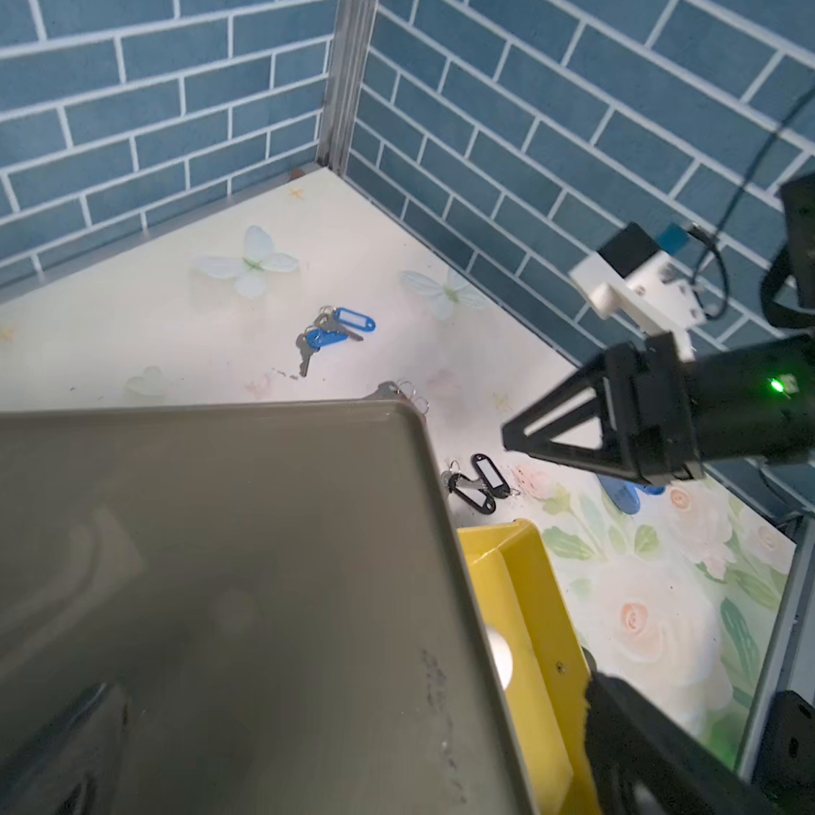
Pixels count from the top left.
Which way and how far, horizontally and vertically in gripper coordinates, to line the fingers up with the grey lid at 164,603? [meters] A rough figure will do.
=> 0.06 left, 0.04 down
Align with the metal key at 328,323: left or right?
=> left
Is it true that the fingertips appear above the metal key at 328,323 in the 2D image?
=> no
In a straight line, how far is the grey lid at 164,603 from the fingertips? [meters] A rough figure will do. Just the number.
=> 0.09
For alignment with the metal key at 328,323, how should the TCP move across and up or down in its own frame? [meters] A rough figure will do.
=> 0.03 left, 0.07 down
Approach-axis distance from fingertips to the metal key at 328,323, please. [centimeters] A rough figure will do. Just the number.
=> 44
